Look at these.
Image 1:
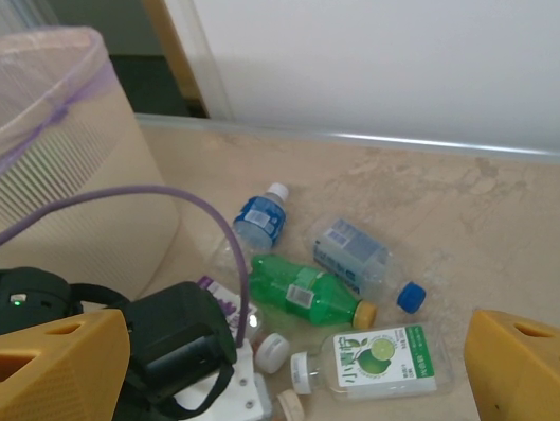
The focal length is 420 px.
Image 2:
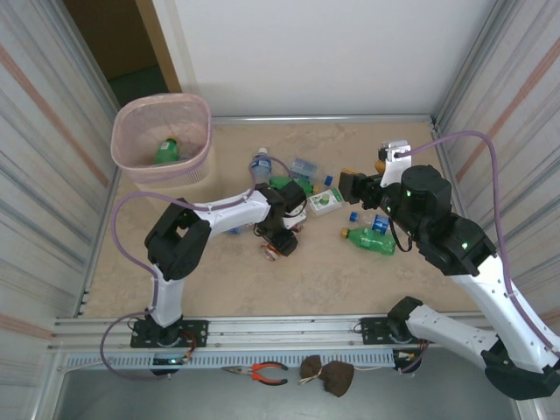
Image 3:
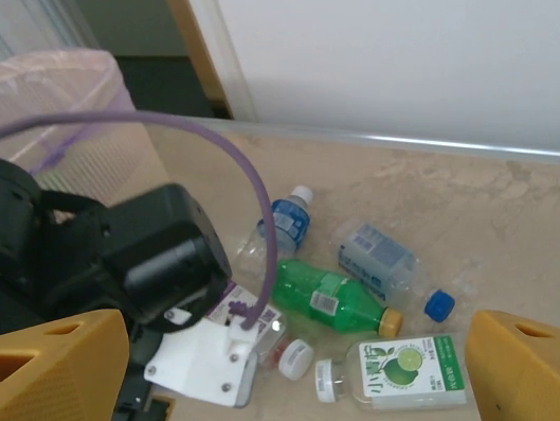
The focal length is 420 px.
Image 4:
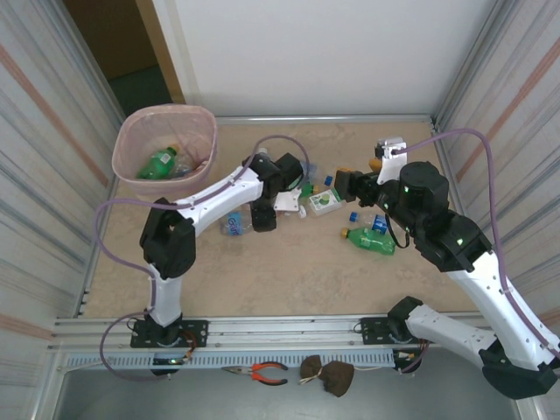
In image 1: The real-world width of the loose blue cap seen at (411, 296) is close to 2.9 cm.
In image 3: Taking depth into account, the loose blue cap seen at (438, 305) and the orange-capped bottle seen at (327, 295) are 11.9 cm apart.
